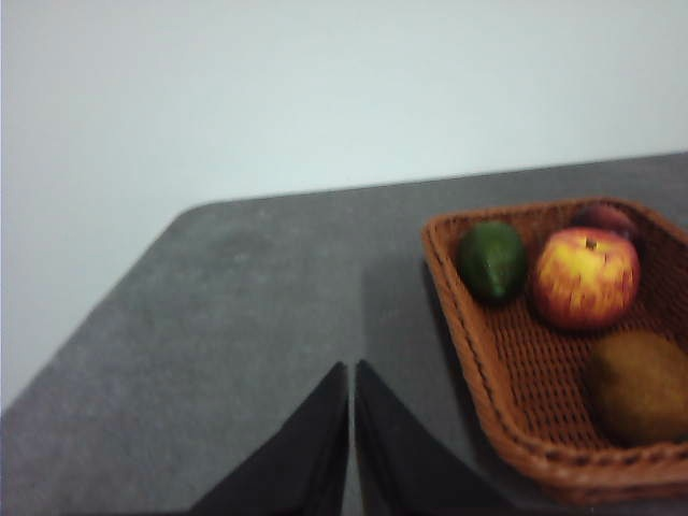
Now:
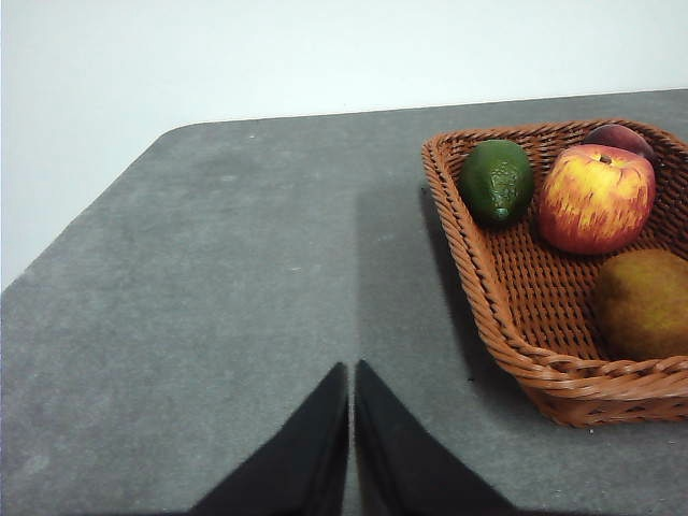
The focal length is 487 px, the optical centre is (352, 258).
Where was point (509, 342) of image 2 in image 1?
[507, 432]
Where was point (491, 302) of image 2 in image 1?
[490, 391]
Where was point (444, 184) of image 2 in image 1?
[442, 267]
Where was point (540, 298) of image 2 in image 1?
[538, 375]
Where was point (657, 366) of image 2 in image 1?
[644, 453]
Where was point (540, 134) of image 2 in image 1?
[531, 213]
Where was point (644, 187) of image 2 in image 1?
[628, 270]
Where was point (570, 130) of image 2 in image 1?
[559, 209]
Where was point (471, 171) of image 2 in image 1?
[468, 252]
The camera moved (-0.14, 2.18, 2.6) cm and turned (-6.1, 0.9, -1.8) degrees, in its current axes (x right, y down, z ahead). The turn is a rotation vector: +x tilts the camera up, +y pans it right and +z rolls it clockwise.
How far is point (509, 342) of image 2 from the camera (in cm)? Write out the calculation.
Match in image 1: (507, 432)
Lens distortion: small
Without the rotation = (507, 432) rotated by (6.1, -0.9, 1.8) degrees = (489, 379)
Disparity in y = 379 − 342 = 37 px
Pixels from centre = 379 − 258 = 121 px
Depth = (focal length × move down − pixels from centre × move ahead) ÷ disparity = (487 × 2.18 − 121 × 2.6) ÷ 37 = (1061.66 − 314.6) ÷ 37 = 747.06 ÷ 37 = 20.2 cm
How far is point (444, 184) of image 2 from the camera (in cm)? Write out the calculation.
Match in image 1: (442, 267)
Lens distortion: small
Without the rotation = (442, 267) rotated by (6.1, -0.9, 1.8) degrees = (435, 218)
Disparity in y = 218 − 184 = 34 px
Pixels from centre = 218 − 258 = -40 px
Depth = (focal length × move down − pixels from centre × move ahead) ÷ disparity = (487 × 2.18 − (-40) × 2.6) ÷ 34 = (1061.66 − (-104)) ÷ 34 = 1165.66 ÷ 34 = 34.3 cm
